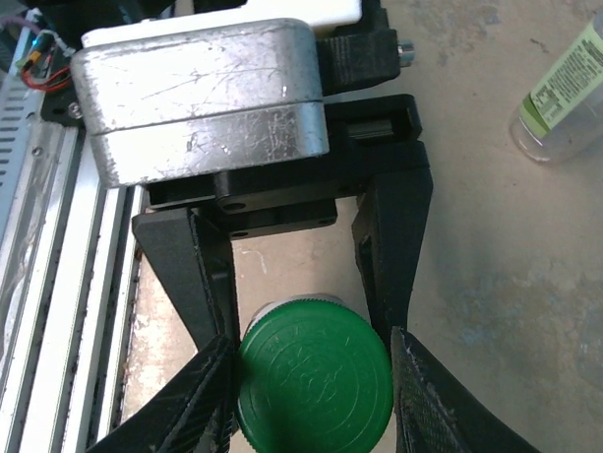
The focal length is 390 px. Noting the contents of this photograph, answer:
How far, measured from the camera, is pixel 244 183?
12.3cm

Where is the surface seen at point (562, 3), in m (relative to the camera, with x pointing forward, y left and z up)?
(0.394, -0.274, 0.234)

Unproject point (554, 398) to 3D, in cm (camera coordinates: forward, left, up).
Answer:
(27.4, -18.3, -12.4)

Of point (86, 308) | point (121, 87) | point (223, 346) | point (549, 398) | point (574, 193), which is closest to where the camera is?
point (121, 87)

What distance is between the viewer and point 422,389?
0.217ft

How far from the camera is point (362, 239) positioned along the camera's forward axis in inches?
6.15

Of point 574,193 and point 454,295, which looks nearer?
point 454,295

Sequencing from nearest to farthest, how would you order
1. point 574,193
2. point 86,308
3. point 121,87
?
1. point 121,87
2. point 86,308
3. point 574,193

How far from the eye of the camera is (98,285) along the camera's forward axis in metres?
0.304

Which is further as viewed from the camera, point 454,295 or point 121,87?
point 454,295

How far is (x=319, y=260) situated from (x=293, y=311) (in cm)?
21.6

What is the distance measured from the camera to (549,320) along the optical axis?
29.2cm

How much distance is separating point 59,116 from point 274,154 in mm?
361

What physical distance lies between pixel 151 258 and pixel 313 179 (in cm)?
5.7

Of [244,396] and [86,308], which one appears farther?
[86,308]

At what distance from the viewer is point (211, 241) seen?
0.470 ft

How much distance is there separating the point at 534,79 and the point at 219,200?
37.2 centimetres

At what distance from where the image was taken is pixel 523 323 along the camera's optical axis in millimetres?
291

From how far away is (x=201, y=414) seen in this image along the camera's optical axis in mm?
67

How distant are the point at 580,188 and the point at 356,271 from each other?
21.1cm

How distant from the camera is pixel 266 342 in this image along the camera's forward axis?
0.092m

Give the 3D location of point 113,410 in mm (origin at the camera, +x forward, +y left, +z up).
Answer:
(276, 134, -131)

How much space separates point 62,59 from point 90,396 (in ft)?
0.979
